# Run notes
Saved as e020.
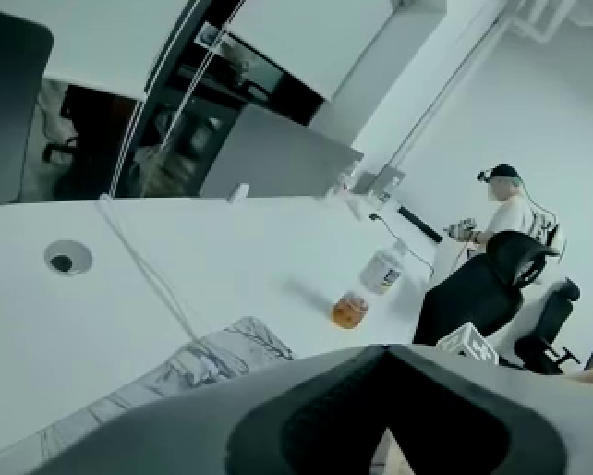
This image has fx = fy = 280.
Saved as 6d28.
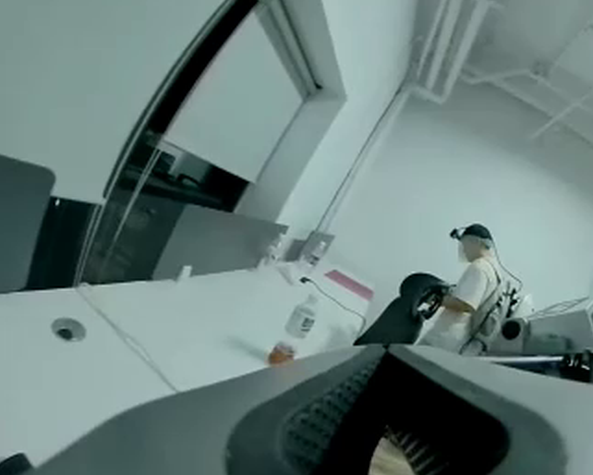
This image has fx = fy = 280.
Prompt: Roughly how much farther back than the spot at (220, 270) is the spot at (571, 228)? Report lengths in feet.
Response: 3.0

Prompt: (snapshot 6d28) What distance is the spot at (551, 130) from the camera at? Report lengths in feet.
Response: 6.8

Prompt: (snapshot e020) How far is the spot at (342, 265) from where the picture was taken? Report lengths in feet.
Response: 2.6

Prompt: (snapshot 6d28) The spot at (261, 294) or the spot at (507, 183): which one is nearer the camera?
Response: spot at (261, 294)

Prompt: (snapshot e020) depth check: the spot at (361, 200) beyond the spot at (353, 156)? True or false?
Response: True.

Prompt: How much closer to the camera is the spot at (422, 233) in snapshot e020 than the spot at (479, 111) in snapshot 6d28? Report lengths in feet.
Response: 1.9

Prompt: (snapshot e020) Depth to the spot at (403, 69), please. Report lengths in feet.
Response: 3.4

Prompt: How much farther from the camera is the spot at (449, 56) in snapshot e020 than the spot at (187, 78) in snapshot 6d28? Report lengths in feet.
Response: 1.7

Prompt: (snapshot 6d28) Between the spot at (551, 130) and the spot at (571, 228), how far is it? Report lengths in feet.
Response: 3.8

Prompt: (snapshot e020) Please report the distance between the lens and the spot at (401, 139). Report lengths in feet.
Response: 6.5

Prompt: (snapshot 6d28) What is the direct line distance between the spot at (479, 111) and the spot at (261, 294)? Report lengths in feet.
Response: 9.3

